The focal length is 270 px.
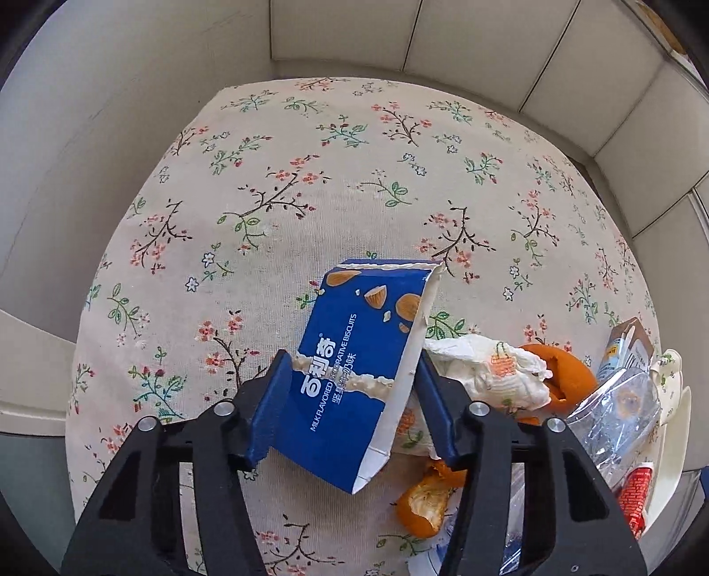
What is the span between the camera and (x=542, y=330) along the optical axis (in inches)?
6.28

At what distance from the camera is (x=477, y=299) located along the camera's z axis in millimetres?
159

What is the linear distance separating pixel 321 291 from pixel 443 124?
195 mm

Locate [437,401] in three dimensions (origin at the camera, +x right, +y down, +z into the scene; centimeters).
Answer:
(2.7, 3.7, 8.2)

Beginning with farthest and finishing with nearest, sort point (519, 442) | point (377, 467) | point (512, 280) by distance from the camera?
point (512, 280) → point (377, 467) → point (519, 442)

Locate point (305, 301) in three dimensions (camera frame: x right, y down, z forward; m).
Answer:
(-0.027, 0.007, 0.147)

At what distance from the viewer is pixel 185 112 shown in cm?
34.3

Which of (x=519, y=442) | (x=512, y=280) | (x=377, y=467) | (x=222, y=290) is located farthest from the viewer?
(x=512, y=280)

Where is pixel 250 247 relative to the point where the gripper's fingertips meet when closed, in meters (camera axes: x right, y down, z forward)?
(-0.061, -0.060, 0.023)

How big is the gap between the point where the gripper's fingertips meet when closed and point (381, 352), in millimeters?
32

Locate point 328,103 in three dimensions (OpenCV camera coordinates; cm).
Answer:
(-2.3, -16.5, 20.2)

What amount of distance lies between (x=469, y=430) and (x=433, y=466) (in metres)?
0.064

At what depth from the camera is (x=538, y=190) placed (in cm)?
20.3

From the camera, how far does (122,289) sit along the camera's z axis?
0.133 m

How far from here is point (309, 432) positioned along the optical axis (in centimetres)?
9.9

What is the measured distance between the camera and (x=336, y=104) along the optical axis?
0.202 meters

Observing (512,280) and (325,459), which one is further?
(512,280)

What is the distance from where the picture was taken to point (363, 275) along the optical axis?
12.3cm

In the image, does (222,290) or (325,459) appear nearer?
(325,459)

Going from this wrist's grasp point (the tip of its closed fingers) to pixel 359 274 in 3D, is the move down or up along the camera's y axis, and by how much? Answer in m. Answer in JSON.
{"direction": "up", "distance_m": 0.042}

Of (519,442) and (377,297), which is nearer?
(519,442)

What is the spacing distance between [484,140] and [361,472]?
27.2 cm

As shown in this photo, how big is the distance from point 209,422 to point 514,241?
0.684 feet

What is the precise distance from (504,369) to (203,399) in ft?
0.509

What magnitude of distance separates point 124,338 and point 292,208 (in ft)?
0.449

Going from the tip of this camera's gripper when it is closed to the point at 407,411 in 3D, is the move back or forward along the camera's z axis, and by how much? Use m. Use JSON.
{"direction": "back", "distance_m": 0.023}

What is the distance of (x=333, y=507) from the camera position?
0.108 metres
